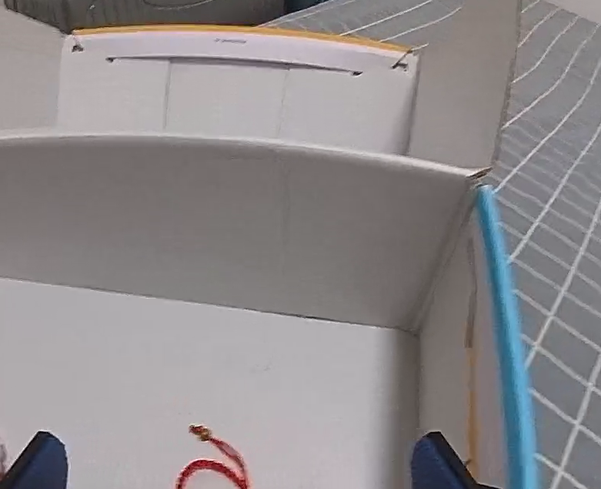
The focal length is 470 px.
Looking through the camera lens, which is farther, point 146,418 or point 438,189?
point 146,418

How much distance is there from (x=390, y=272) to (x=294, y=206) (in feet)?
0.21

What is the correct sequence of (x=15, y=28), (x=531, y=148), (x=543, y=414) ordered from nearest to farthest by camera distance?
1. (x=543, y=414)
2. (x=15, y=28)
3. (x=531, y=148)

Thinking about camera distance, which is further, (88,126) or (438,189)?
(88,126)

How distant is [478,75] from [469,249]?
0.10 metres

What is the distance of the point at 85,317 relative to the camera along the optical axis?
0.895 feet

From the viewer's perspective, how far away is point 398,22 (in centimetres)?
75.6

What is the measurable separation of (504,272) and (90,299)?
0.24 meters

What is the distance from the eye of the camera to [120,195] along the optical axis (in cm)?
22.7

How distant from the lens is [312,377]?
256 mm

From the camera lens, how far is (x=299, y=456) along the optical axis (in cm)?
22.4

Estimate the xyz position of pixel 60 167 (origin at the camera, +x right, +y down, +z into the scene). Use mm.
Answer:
(-119, -42, 215)

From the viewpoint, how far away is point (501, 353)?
0.15 m

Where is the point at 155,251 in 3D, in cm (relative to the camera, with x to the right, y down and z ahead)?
(-8.0, 0.3, 25.6)

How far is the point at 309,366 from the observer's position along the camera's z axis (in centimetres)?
26.1

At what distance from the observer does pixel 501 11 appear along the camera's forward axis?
203 millimetres

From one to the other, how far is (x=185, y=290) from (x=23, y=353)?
0.11 metres

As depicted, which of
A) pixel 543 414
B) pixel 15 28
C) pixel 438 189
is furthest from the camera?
pixel 15 28

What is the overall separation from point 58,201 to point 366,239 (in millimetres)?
163

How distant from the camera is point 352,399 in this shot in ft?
0.81

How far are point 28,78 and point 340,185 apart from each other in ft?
1.06

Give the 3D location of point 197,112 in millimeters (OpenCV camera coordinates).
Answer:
(-92, -124, 422)

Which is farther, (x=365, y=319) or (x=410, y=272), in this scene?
(x=365, y=319)
